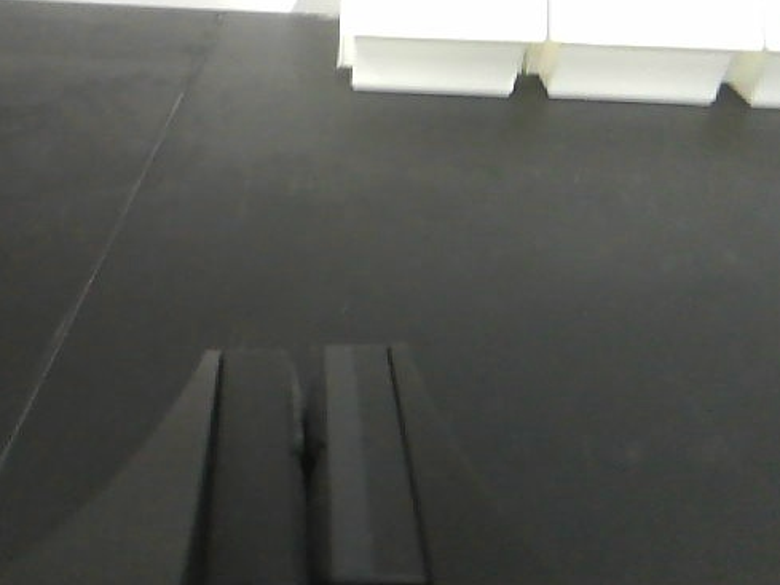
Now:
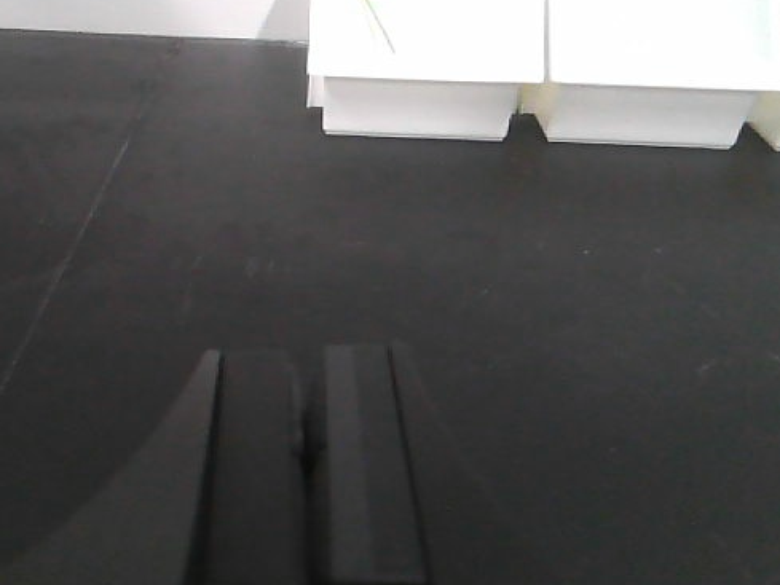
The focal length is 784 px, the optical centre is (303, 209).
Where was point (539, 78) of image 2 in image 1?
[542, 38]
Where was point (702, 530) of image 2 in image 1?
[650, 366]
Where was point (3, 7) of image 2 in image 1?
out of view
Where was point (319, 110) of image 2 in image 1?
[349, 70]
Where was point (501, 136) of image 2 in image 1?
[508, 92]
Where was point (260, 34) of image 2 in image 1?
[295, 8]
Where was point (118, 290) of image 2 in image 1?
[184, 200]
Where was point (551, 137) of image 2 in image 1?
[552, 94]
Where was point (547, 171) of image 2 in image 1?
[547, 120]
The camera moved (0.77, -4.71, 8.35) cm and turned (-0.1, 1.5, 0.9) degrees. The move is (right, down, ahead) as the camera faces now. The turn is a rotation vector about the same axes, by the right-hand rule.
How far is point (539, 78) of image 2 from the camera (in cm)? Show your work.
Match in image 1: (542, 38)
Lens distortion: small
Corrected for the turn = (542, 38) rotated by (0.1, -1.5, -0.9) degrees = (517, 34)
Shift in y = 34 − 78 = -44 px
Pixels from centre = 34 − 209 = -175 px
Depth = (focal length × move down − pixels from centre × move ahead) ÷ shift = (784 × (-4.71) − (-175) × 8.35) ÷ (-44) = (-3692.64 − (-1461.25)) ÷ (-44) = -2231.39 ÷ (-44) = 50.7 cm
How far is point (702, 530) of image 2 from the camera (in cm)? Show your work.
Match in image 1: (650, 366)
Lens distortion: small
Corrected for the turn = (650, 366) rotated by (0.1, -1.5, -0.9) degrees = (628, 358)
Shift in y = 358 − 530 = -172 px
Pixels from centre = 358 − 209 = 149 px
Depth = (focal length × move down − pixels from centre × move ahead) ÷ shift = (784 × (-4.71) − 149 × 8.35) ÷ (-172) = (-3692.64 − 1244.15) ÷ (-172) = -4936.79 ÷ (-172) = 28.7 cm
